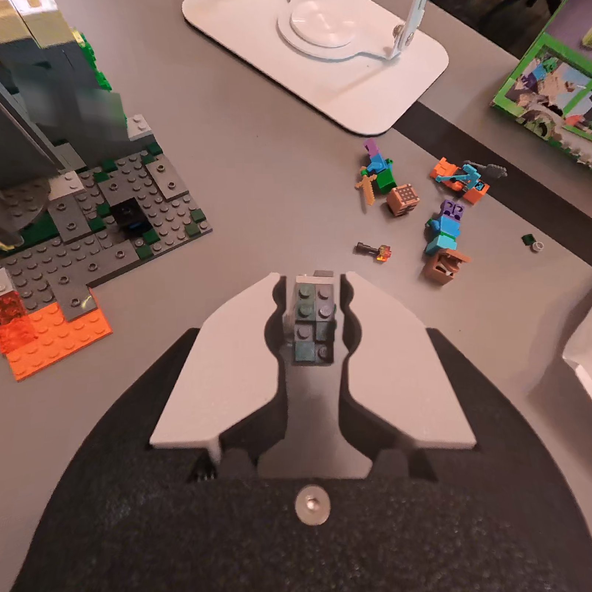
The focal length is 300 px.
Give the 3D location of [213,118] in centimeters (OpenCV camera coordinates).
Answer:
(-6.4, -14.2, 24.3)

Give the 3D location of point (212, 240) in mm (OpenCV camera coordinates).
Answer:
(-55, -38, 206)

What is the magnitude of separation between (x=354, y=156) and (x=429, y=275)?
0.116 metres

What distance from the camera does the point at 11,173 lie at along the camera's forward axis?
0.624 ft

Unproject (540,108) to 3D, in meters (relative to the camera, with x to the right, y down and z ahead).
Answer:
(0.218, -0.166, 0.250)

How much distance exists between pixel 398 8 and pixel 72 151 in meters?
0.357

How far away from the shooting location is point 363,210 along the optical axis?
0.225m

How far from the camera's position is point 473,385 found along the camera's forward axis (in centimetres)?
7.2

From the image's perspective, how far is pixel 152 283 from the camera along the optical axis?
19.3 centimetres

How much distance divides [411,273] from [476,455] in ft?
0.543

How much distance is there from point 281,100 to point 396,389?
26.7 cm

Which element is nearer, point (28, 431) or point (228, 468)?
point (228, 468)

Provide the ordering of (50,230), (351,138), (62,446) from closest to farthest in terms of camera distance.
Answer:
(62,446) < (50,230) < (351,138)

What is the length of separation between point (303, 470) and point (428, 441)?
0.403 feet

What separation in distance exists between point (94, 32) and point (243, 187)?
0.198 m

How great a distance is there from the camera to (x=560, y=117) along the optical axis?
0.246 meters

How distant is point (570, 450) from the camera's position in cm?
17.6

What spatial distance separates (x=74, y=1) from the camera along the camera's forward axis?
0.896ft

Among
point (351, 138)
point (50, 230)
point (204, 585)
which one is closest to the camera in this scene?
point (204, 585)

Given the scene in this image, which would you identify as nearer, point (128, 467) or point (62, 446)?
point (128, 467)

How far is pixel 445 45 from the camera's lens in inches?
12.02

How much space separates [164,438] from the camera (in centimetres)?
6.5

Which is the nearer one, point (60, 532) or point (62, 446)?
point (60, 532)
